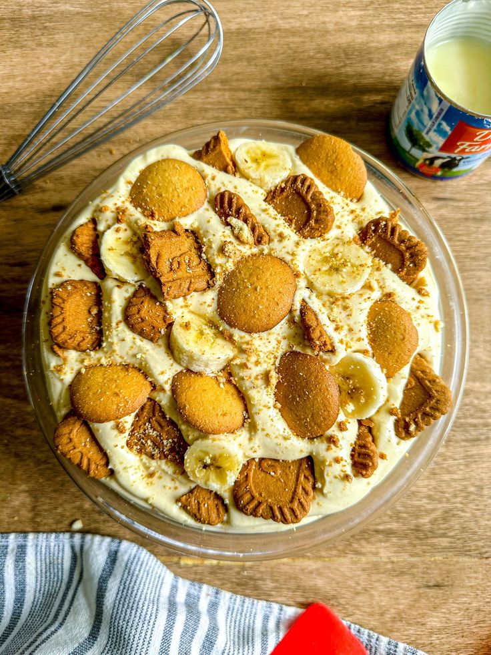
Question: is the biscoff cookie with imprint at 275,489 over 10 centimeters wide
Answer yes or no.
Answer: no

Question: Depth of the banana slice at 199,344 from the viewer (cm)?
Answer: about 38.0 centimeters

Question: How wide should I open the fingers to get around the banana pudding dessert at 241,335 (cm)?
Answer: about 20.6 centimeters

